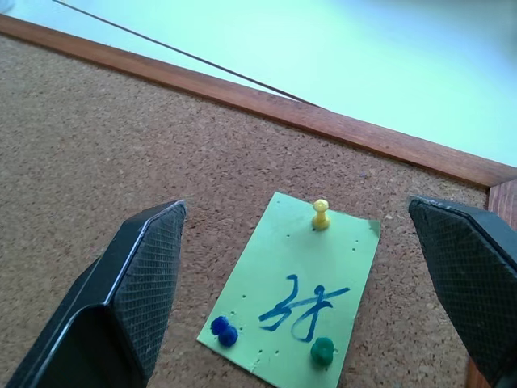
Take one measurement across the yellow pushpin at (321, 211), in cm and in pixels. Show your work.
Physical size ≈ 1.4 cm
Edges: (321, 199), (321, 230)
Size in pixels = 230 − 199 = 31 px
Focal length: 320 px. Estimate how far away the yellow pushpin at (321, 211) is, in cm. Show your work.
Depth = focal length × physical size / size in pixels = 320 × 1.4 / 31 = 14.5 cm
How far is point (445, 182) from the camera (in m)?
0.156
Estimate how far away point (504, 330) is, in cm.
6.1
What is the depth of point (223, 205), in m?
0.151
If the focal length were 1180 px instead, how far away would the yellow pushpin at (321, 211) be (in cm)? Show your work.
Depth = focal length × physical size / size in pixels = 1180 × 1.4 / 31 = 53.3 cm
